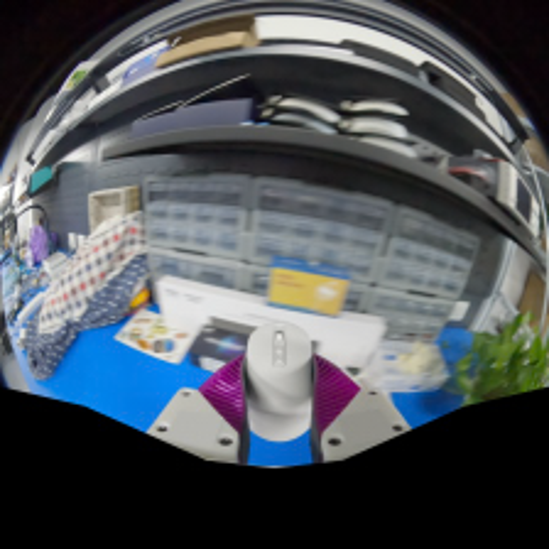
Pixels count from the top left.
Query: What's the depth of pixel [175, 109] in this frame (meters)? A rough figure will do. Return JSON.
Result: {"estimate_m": 0.28}
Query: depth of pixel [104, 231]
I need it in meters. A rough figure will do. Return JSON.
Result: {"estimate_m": 0.47}
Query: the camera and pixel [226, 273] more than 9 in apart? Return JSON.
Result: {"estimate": true}
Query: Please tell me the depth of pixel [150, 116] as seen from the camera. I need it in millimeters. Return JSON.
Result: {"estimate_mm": 297}
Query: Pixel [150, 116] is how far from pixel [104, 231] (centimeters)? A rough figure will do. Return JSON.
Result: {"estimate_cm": 37}
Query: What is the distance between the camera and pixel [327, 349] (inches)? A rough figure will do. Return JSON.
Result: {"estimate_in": 18}
